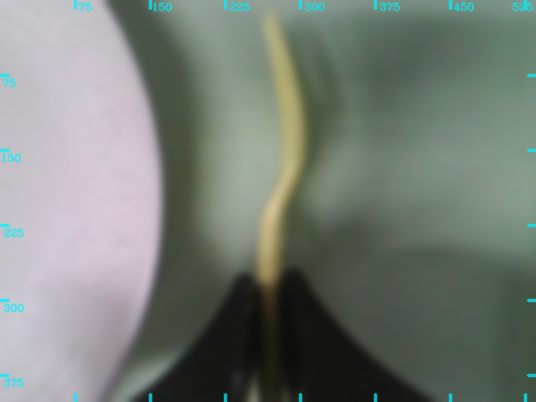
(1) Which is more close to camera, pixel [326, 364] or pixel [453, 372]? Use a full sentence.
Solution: Looking at pixel [326, 364] and pixel [453, 372], what sits nearer the lens is pixel [326, 364].
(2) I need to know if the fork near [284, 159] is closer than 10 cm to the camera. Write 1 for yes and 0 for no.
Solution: 0
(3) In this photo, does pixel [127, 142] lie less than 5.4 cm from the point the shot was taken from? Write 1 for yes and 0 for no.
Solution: 0
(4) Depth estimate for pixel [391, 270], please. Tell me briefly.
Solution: Measured from the camera, pixel [391, 270] is 12.9 cm away.
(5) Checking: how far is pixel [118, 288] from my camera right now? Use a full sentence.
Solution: The distance from the camera to pixel [118, 288] comes out to 12.3 cm.
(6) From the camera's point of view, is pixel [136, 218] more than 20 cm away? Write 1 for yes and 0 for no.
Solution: 0
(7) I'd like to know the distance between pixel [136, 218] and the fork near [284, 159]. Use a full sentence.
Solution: Measured in 3D, the distance from pixel [136, 218] to the fork near [284, 159] is 4.8 cm.
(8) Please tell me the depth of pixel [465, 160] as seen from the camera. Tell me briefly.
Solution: The z-distance from the camera to pixel [465, 160] is 12.9 cm.
